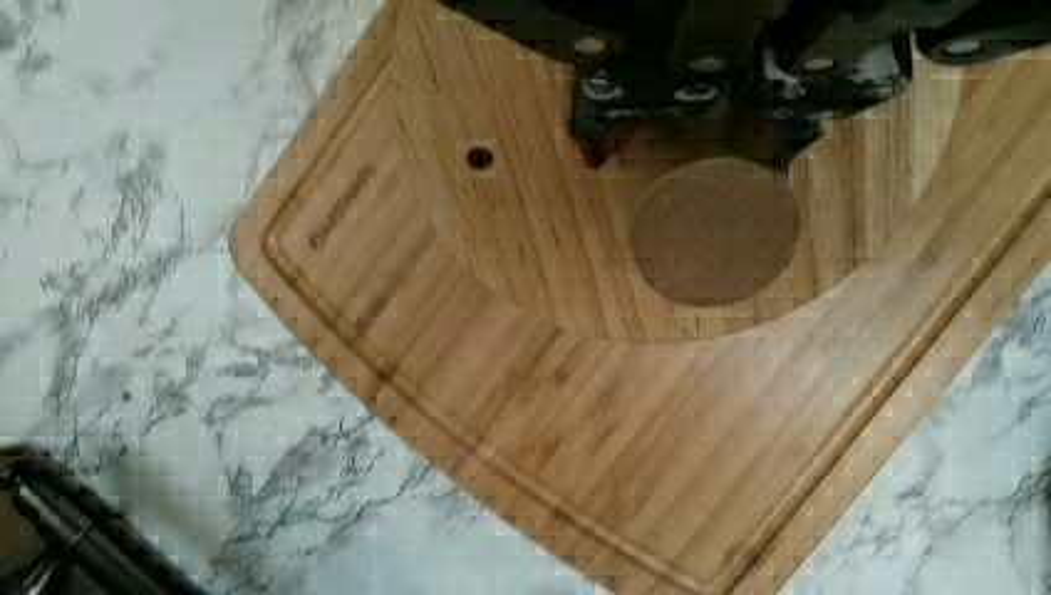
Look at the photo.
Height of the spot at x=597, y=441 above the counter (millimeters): 15
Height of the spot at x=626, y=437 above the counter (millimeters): 15
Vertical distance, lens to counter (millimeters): 345
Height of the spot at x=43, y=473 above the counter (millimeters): 78
